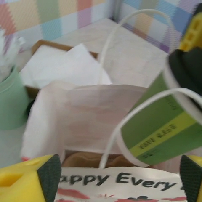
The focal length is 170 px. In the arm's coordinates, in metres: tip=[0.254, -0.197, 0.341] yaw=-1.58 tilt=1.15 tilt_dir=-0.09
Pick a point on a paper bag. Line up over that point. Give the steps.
Paper bag: pixel (71, 113)
Going straight down, the gripper lands at: (102, 200)
Gap right in the picture ≈ -0.056 m
Gap up in the picture ≈ 0.122 m
Picture right, in the arm's axes = (cos(yaw), sin(yaw)) = (cos(-1.58), sin(-1.58)) = (-0.009, -1.000)
Picture up, in the arm's axes = (-sin(yaw), cos(yaw)) = (1.000, -0.009)
Move = gap right × picture right + gap up × picture up = -0.056 × (-0.009, -1.000) + 0.122 × (1.000, -0.009) = (0.123, 0.055) m
New position = tip + move = (0.254, -0.197) + (0.123, 0.055) = (0.377, -0.142) m
Length of the move = √(0.123² + 0.055²) = 0.135 m
Lined up before moving (within 0.02 m)? 0.135 ≥ 0.02, so no
